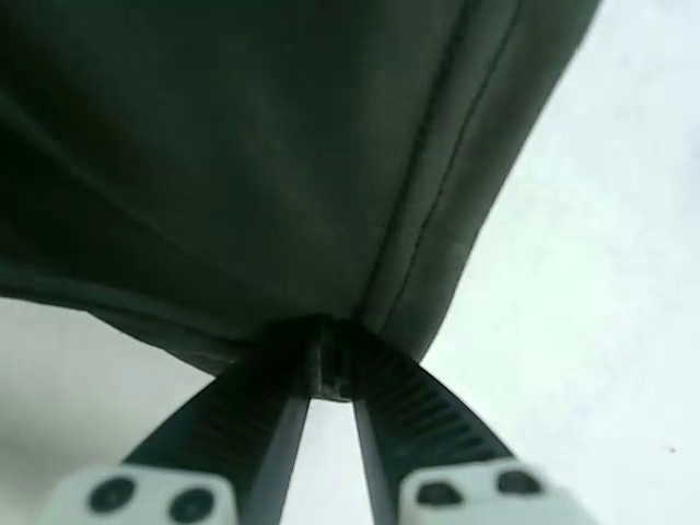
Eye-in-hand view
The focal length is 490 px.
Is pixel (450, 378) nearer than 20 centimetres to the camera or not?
yes

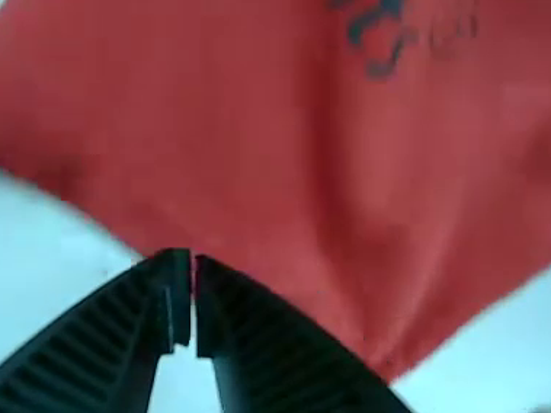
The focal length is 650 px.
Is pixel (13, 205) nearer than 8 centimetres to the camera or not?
no

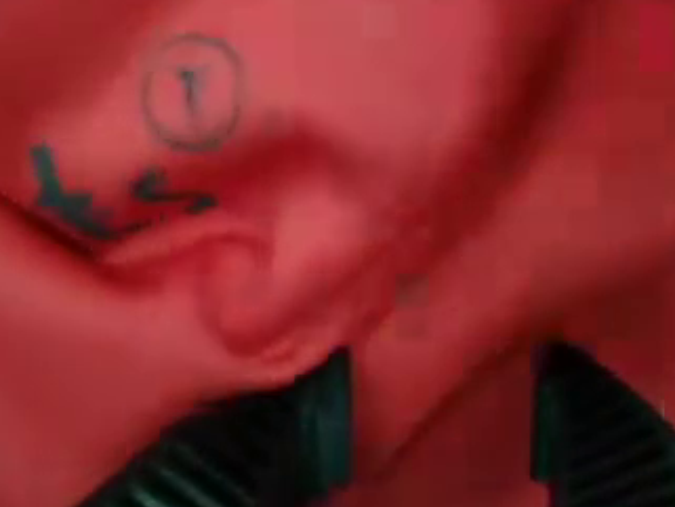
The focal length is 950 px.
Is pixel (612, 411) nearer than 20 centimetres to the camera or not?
yes

